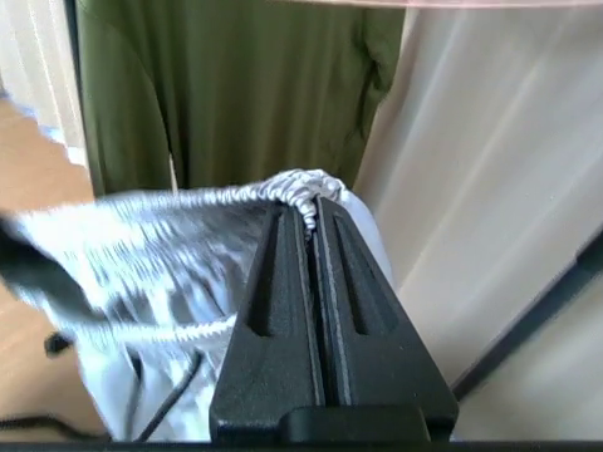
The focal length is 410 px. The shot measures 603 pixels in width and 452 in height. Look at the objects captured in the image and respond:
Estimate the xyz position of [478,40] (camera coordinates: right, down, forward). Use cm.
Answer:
(23.9, -25.2, 56.4)

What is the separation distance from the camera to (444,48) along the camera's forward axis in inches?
23.23

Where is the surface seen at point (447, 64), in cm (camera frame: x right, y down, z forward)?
(21.1, -23.3, 60.0)

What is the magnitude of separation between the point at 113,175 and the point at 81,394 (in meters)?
0.700

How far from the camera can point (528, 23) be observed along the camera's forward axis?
0.527 metres

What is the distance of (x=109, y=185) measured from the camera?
1.296 ft

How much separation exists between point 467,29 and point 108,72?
47.3 centimetres

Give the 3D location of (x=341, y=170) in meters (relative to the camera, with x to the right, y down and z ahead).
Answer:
(0.073, -0.104, 0.767)

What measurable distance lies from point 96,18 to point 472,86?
50.3 centimetres

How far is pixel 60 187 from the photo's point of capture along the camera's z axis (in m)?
1.249

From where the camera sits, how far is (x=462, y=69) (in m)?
0.595

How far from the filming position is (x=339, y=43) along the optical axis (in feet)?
1.884

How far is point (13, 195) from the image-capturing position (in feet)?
3.929

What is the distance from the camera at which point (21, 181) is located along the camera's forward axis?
4.078ft

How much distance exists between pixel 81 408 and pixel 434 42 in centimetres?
96.2

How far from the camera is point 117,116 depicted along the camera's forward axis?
35.2cm
